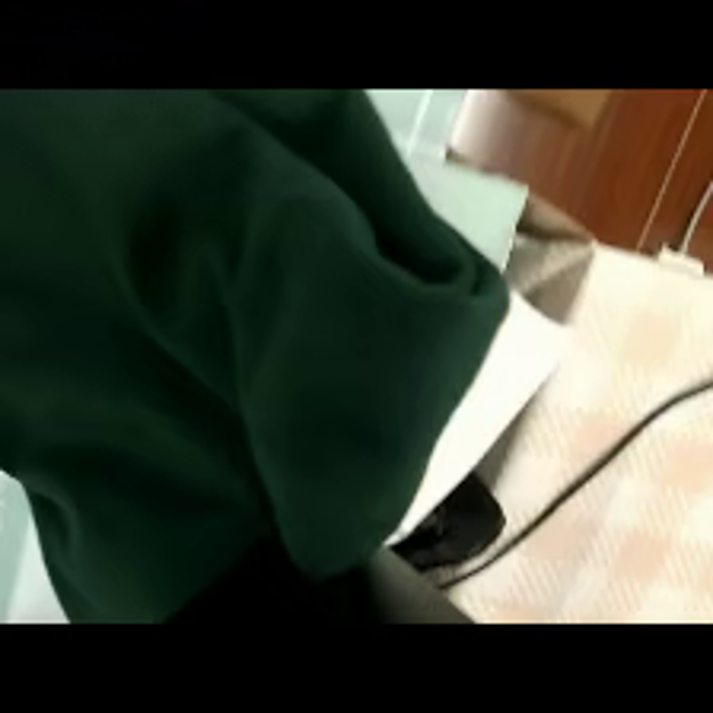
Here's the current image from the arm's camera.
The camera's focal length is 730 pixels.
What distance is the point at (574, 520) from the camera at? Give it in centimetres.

50.6

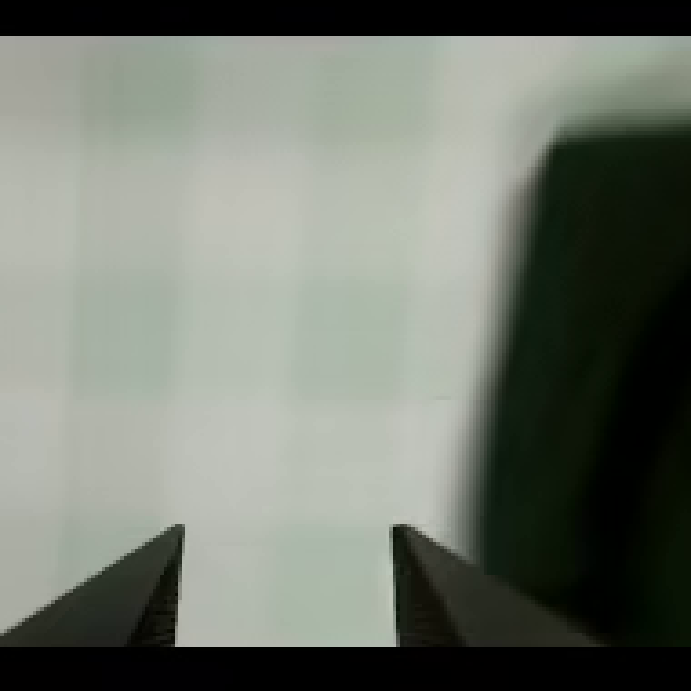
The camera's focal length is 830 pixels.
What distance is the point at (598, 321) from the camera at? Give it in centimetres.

29.2

